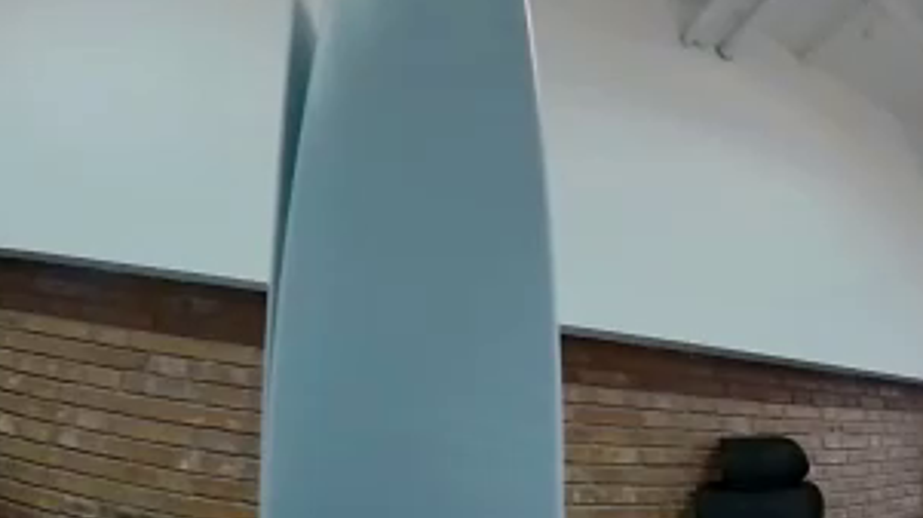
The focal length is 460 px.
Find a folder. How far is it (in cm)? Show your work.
Location: (397, 470)
Opposite edges: (265, 490), (562, 490)
Span in the image = 562 - 265 = 297 px
Physical span: about 5.1 cm
Distance = focal length * physical span / span in the image = 460 * 5.1 / 297 = 7.9 cm
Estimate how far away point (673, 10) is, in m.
1.637
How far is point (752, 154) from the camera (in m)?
1.517
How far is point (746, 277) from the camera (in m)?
1.372
